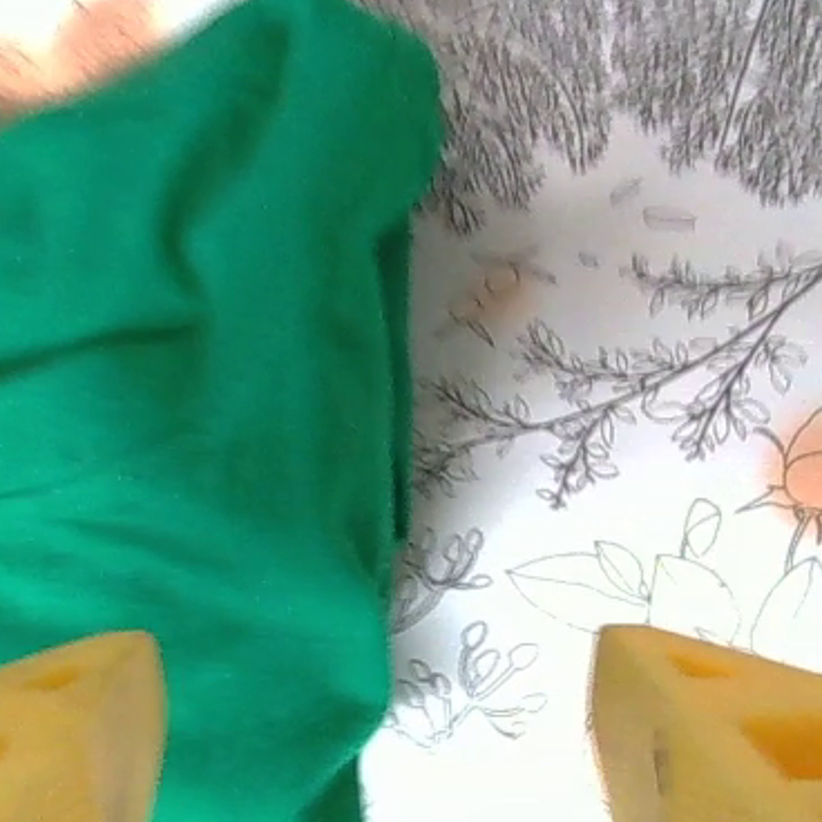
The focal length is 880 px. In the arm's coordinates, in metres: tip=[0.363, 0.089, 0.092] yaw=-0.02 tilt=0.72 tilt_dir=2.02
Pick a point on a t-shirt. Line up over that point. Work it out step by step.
T-shirt: pixel (50, 380)
Spot straight below the gripper: (523, 595)
Error right in the picture ≈ -0.068 m
Error up in the picture ≈ 0.040 m
Picture right, in the arm's axes = (cos(yaw), sin(yaw)) = (cos(-0.02), sin(-0.02)) = (1.000, -0.020)
Picture up, in the arm's axes = (-sin(yaw), cos(yaw)) = (0.020, 1.000)
Move = error right × picture right + error up × picture up = -0.068 × (1.000, -0.020) + 0.040 × (0.020, 1.000) = (-0.067, 0.041) m
Target = tip + move = (0.363, 0.089) + (-0.067, 0.041) = (0.296, 0.130) m
Length of the move = √((-0.067)² + 0.041²) = 0.079 m
Lined up already (within 0.02 m)? 0.079 ≥ 0.02, so no
